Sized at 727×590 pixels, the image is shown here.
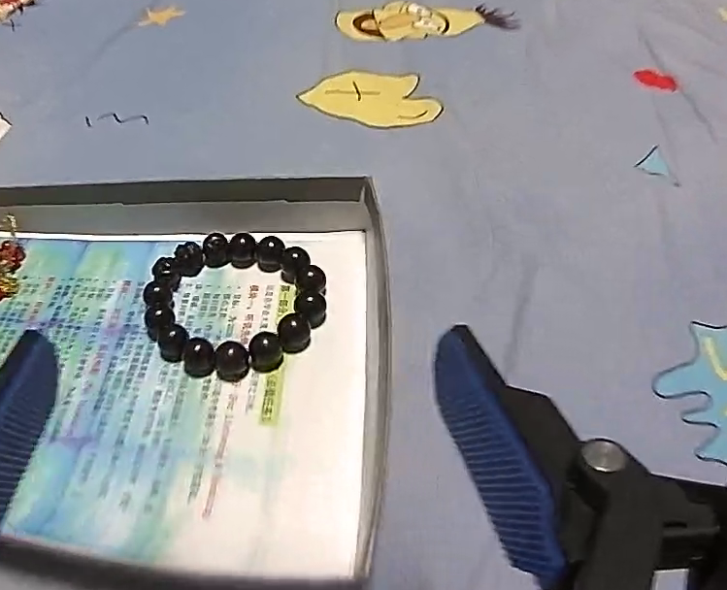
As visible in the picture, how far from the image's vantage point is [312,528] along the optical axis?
0.679 feet

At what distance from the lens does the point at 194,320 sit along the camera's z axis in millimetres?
273

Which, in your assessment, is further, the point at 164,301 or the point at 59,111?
the point at 59,111

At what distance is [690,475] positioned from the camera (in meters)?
0.214

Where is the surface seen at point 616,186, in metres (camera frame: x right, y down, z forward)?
(0.152, -0.057, 0.328)

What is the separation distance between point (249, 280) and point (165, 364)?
6.0 cm

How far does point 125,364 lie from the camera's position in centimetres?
25.6

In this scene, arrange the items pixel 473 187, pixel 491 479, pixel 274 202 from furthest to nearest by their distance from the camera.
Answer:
1. pixel 473 187
2. pixel 274 202
3. pixel 491 479

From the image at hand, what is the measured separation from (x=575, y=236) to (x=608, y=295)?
4.2 cm

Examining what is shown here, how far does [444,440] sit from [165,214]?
0.599 ft

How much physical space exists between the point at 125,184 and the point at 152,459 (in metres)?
0.148

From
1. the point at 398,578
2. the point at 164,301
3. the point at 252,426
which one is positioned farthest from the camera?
the point at 164,301

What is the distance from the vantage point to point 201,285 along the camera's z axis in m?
0.286

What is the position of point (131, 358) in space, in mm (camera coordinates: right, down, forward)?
(-104, 31, 258)

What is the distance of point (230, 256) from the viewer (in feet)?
0.957

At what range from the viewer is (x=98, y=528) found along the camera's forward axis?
20.2cm

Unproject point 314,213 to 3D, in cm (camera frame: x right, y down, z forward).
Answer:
(-2.4, -4.1, 29.8)

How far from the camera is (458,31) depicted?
0.467 meters

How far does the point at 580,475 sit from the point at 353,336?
0.189 metres

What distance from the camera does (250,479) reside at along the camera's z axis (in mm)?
220

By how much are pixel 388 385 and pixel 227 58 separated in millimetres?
343

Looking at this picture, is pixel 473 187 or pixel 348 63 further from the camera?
pixel 348 63

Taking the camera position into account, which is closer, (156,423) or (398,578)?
(398,578)
